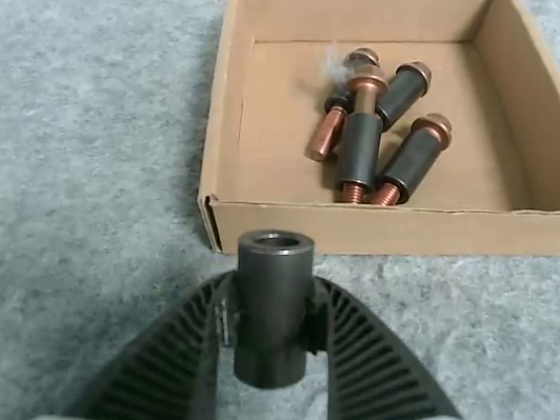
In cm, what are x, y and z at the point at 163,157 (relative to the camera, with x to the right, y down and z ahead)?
(-5.9, -2.7, 24.1)

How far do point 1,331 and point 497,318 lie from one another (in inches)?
7.66

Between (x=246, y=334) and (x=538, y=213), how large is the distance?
4.89 inches

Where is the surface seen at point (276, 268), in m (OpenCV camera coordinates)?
(-0.001, 0.014, 0.110)

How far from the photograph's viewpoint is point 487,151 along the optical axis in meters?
0.242

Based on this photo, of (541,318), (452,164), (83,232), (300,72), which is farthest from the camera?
(300,72)

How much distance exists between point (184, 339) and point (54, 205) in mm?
156

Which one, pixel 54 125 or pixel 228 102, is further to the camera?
pixel 54 125

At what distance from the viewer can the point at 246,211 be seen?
0.586 ft

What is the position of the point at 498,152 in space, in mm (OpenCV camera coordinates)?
(113, -30, 241)

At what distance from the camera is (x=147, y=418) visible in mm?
78

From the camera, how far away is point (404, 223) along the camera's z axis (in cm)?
18.4

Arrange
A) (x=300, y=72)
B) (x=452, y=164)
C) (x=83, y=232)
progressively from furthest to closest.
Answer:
(x=300, y=72), (x=452, y=164), (x=83, y=232)

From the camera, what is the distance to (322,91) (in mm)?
267

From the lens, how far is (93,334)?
188mm

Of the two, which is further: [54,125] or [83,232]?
[54,125]

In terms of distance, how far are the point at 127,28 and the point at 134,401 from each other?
0.280 m

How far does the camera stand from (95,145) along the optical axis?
9.71 inches

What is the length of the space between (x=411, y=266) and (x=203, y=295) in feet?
0.384

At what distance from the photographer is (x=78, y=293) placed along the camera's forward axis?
0.198 metres

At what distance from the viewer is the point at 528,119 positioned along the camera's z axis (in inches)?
9.15

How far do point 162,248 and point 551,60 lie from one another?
0.666ft

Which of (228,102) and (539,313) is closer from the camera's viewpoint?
(539,313)
